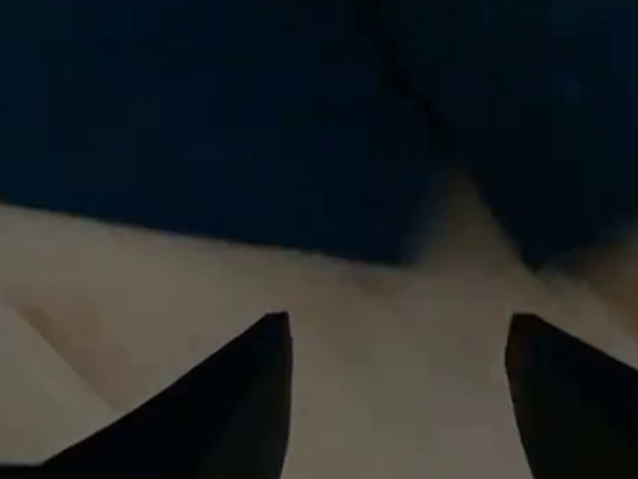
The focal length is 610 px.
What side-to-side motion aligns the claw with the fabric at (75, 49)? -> left by 6.4 cm
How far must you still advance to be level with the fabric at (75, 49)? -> 3.0 cm
